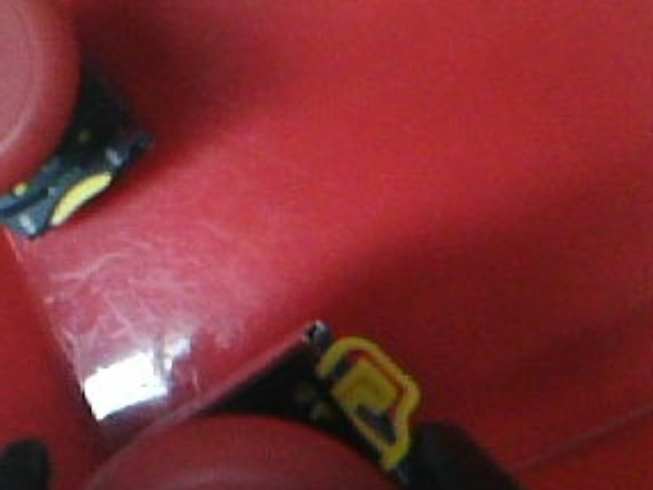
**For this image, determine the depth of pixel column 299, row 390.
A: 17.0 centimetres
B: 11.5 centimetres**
B: 11.5 centimetres

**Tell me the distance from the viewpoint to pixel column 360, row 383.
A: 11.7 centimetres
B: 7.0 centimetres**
A: 11.7 centimetres

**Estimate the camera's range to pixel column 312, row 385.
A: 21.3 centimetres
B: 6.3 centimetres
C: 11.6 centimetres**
C: 11.6 centimetres

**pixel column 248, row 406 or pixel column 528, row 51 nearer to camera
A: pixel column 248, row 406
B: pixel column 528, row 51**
A: pixel column 248, row 406

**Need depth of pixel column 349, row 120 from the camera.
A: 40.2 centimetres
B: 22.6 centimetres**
B: 22.6 centimetres

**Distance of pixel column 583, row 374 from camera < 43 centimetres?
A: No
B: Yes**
B: Yes

